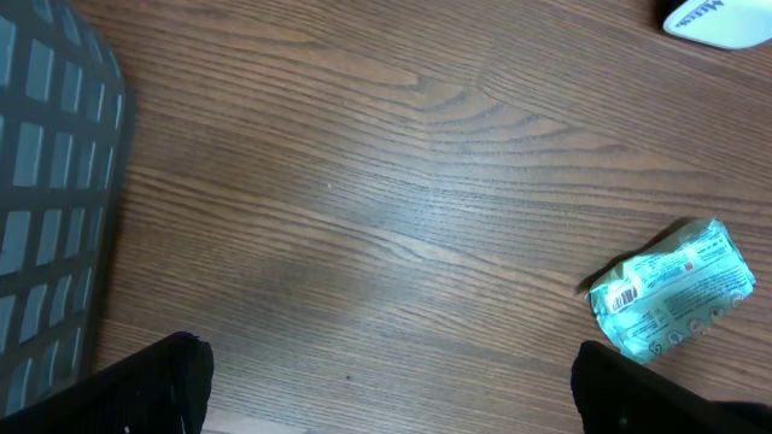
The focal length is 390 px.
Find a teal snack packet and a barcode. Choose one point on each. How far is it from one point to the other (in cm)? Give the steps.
Teal snack packet: pixel (671, 288), depth ≈ 32.4 cm
Barcode: pixel (629, 295), depth ≈ 32.2 cm
Offset across the image ≈ 3.7 cm
Depth offset = 32.4 - 32.2 = 0.2 cm
Distance = sqrt(offset across the image^2 + depth offset^2) = sqrt(3.7^2 + 0.2^2) = 3.7 cm
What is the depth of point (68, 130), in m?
0.184
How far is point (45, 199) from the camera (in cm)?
17.5
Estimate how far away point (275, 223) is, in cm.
29.1
